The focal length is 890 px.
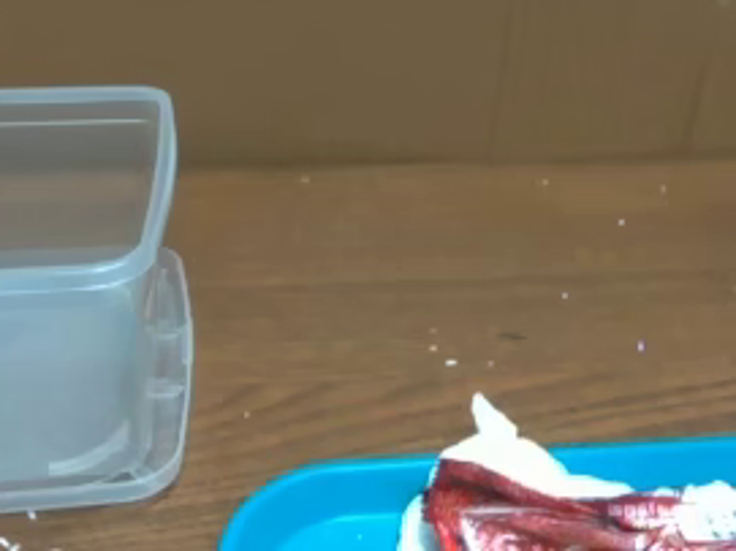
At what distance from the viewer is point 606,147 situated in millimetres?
649

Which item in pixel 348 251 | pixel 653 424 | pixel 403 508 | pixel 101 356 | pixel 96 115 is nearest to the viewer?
pixel 101 356

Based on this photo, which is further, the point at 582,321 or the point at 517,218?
the point at 517,218

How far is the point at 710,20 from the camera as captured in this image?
2.000ft

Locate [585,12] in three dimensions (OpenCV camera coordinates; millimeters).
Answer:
(142, -174, 593)

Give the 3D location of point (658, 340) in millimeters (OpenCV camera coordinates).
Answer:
(144, 33, 448)

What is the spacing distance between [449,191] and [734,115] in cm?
22.5

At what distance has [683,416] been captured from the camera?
1.301 feet

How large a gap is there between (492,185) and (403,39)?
114 mm

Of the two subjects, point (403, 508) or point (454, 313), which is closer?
point (403, 508)

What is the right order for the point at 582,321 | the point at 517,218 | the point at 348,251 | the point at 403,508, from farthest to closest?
the point at 517,218, the point at 348,251, the point at 582,321, the point at 403,508

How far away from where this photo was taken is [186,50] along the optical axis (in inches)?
22.46

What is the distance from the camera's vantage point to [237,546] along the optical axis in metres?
0.29

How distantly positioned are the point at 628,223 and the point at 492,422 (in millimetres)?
261

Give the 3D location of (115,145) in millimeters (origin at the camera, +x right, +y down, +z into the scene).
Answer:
(-127, -65, 435)

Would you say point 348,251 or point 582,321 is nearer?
point 582,321

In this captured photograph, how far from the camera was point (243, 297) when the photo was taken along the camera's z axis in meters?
0.47

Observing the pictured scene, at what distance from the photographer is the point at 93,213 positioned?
1.512ft

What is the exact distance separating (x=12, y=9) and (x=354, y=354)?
12.57 inches

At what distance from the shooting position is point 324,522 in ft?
1.06

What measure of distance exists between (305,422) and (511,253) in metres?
0.20

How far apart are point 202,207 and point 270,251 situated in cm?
7.1

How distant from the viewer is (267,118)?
1.975ft
